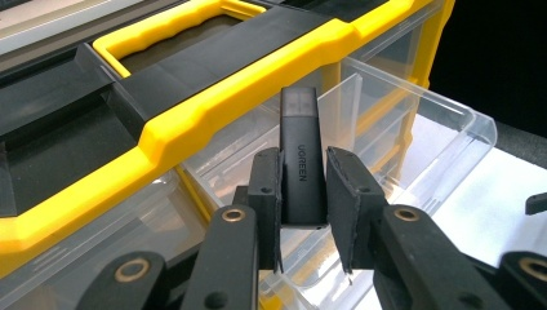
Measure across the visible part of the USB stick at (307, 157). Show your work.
Actual span ≈ 1.3 cm
Edges: (284, 158), (322, 157)
Span in the image = √((322 − 284)² + (158 − 157)²) = 38 px
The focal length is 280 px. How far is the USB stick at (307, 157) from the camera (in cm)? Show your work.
Depth = focal length × actual span / span in the image = 280 × 1.3 / 38 = 9.6 cm
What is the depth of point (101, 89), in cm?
15.0
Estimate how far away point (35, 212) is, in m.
0.107
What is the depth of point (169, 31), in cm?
21.8
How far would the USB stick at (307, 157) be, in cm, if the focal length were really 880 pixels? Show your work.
Depth = focal length × actual span / span in the image = 880 × 1.3 / 38 = 30.1 cm
